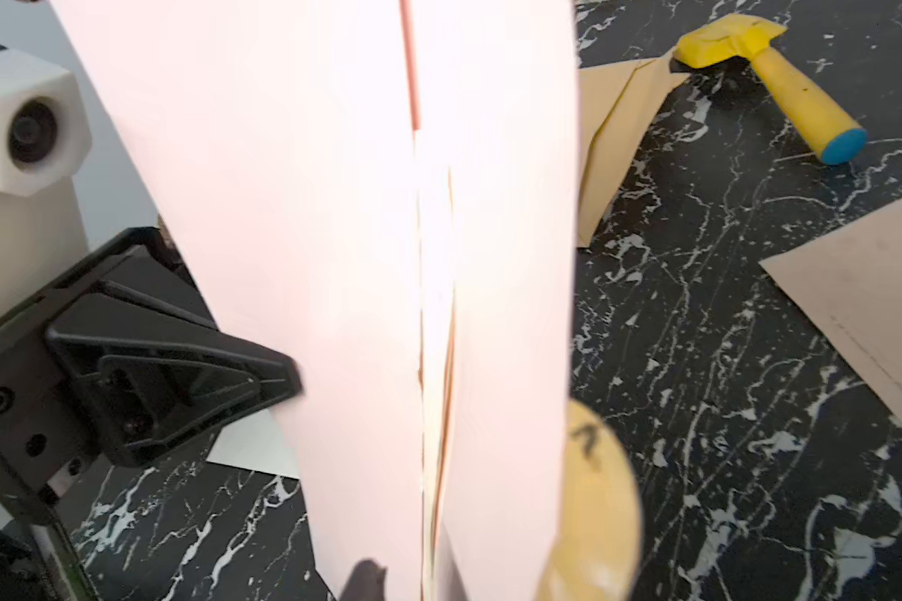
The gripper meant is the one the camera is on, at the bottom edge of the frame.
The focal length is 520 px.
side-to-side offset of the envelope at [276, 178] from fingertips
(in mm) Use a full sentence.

Lining my fingers up with the envelope at [276, 178] takes a sideways move of 43 mm left.

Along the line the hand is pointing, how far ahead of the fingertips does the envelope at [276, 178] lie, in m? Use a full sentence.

Along where the gripper points, the separation between its tips and the envelope at [276, 178] is 0.071 m.

